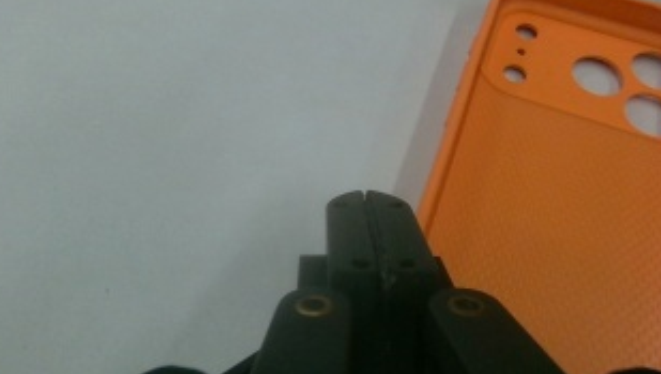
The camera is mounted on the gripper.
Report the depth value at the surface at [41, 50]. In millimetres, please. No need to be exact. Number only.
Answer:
153
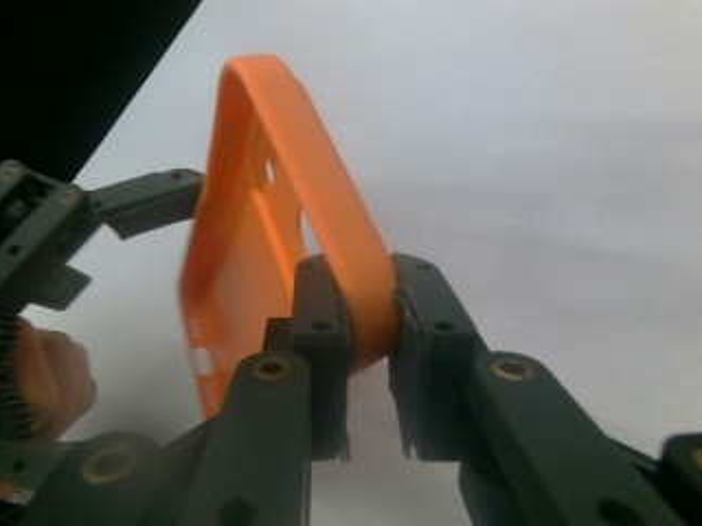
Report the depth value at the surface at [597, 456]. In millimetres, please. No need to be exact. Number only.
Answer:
52
